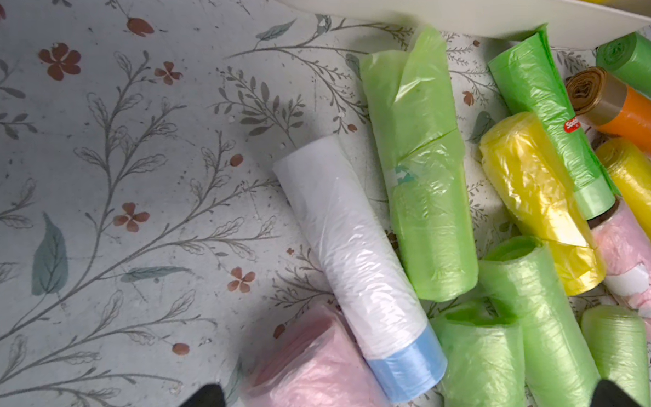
- Does the gap between the lens and the surface at (401,276) exceed 9.8 centimeters? Format: JSON
- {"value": true}
- Distance between the surface at (124,150) and the surface at (361,69) please
Report lengths in cm. No need to be exact. Format: JSON
- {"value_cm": 14}
- In this image, is the surface at (235,400) over 38 centimeters away from the camera? Format: JSON
- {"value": false}
- Compute the depth of the surface at (361,69) in camera coordinates. Report lengths in cm. No need to be exact. Format: JSON
- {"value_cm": 24}
- Estimate depth: the surface at (169,227). Report lengths in cm. No need to be exact. Format: JSON
- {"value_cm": 22}
